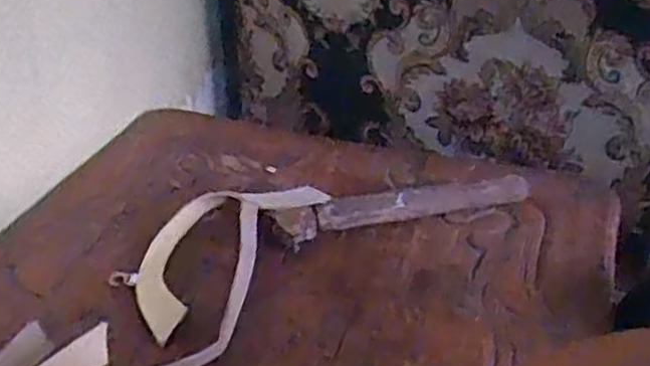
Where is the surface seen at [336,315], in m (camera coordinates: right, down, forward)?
(0.008, 0.089, 0.512)

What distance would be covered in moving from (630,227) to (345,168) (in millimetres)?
263

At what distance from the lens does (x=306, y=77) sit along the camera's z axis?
0.774 m

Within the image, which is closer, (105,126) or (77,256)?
(77,256)

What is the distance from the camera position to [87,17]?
2.180 feet

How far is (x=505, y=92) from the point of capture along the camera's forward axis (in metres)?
0.671

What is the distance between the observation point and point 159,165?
0.682 metres

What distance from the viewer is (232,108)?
91.0 centimetres

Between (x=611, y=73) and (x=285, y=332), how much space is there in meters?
0.355

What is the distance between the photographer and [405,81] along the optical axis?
0.720m

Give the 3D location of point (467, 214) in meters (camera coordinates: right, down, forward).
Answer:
(0.116, 0.026, 0.606)

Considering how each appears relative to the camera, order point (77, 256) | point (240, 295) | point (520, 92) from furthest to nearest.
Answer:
point (520, 92) > point (77, 256) > point (240, 295)

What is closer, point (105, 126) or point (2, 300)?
point (2, 300)

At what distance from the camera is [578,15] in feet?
2.009

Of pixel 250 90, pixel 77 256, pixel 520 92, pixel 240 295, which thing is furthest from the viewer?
pixel 250 90

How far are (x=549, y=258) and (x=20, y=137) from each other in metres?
0.414

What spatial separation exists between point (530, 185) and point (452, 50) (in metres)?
0.143

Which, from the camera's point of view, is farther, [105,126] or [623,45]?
[105,126]

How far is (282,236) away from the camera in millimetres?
567

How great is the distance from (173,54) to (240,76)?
9.0 cm

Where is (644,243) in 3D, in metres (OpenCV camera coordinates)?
(0.287, 0.055, 0.661)

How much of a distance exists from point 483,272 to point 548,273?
49 millimetres

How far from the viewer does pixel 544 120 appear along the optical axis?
0.668m
